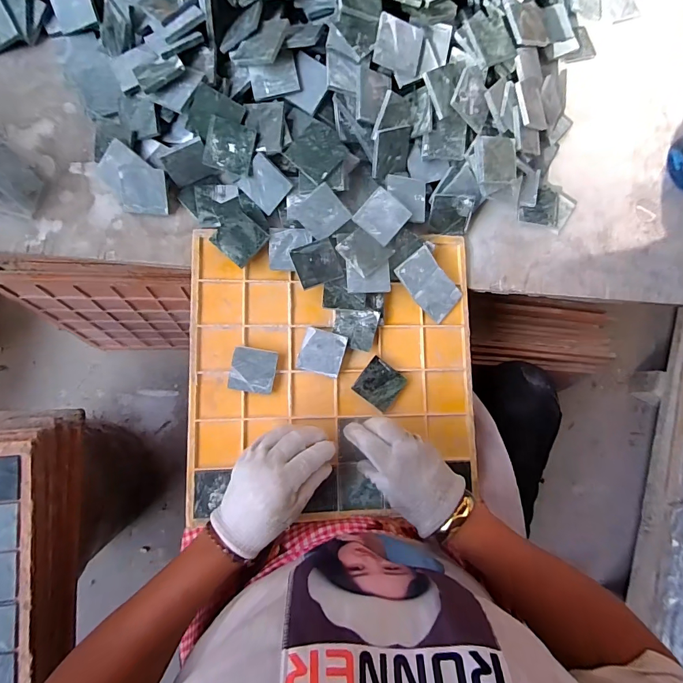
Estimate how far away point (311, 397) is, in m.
0.424
